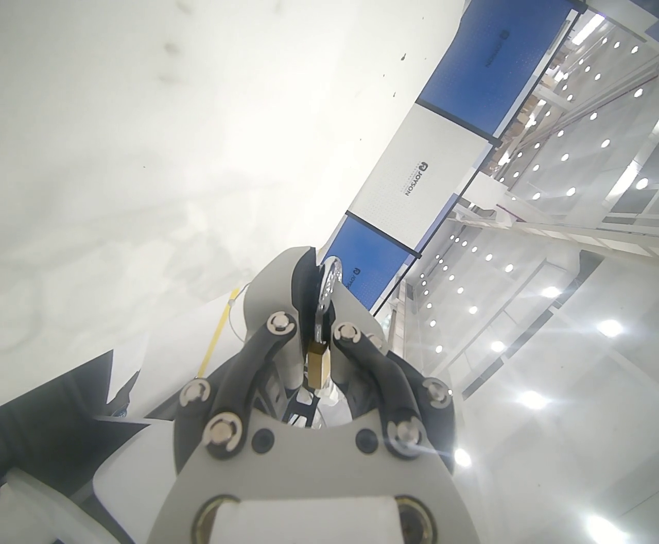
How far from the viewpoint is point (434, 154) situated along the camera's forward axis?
2.57 meters

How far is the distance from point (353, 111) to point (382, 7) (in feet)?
0.36

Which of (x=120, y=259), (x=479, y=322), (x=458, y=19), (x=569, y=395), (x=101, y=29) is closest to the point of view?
(x=101, y=29)

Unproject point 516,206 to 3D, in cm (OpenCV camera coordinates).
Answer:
(570.4, -189.0, 688.1)

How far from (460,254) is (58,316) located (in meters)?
10.03

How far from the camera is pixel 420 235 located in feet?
9.19

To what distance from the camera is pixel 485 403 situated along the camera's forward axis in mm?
5559

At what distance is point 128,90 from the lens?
0.333 ft

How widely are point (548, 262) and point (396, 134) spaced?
6.05 metres

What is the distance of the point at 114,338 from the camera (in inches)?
7.81

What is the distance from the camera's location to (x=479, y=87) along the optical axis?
228.7 centimetres

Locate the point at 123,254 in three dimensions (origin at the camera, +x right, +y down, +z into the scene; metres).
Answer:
(-0.127, -0.012, 0.155)

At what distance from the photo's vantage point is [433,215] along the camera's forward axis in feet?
8.88

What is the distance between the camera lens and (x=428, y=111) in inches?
98.69

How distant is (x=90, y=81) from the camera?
0.287 ft

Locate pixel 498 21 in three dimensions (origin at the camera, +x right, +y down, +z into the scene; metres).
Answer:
(1.703, -2.385, 2.079)

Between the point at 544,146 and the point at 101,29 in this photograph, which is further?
the point at 544,146

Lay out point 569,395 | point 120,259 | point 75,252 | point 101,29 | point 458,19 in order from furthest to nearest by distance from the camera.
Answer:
point 569,395 → point 458,19 → point 120,259 → point 75,252 → point 101,29

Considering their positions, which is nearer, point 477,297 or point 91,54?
point 91,54

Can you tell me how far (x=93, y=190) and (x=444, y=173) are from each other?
302.5cm

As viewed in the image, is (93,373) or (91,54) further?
(93,373)

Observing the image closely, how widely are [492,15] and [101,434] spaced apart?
12.882 ft

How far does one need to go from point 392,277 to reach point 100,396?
2.82 metres
